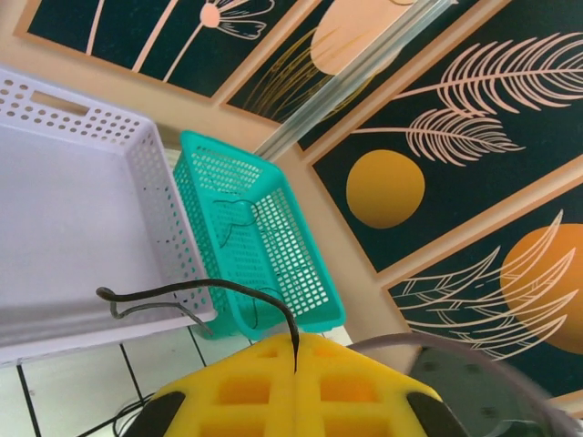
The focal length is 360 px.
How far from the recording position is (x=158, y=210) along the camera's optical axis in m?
0.529

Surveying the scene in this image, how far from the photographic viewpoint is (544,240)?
654mm

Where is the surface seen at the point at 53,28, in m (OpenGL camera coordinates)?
(-0.289, 0.235, -0.436)

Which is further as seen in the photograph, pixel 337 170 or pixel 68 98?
pixel 337 170

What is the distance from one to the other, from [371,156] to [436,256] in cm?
26.3

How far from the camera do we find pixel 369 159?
82.7 centimetres

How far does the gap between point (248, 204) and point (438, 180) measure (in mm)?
402

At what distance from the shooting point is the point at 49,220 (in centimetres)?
43.4

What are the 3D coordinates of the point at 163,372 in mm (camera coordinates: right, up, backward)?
(-154, -186, -437)

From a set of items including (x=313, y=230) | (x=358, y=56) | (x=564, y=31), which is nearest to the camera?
(x=564, y=31)

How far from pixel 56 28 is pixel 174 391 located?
0.531 m

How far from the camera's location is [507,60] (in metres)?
0.674

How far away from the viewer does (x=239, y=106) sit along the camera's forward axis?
0.754m

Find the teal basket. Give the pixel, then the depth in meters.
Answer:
(314,291), 0.652 meters

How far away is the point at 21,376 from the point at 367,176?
0.703 meters

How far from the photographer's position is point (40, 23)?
0.424 m

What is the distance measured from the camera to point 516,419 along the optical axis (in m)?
0.203

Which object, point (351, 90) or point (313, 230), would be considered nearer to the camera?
point (351, 90)
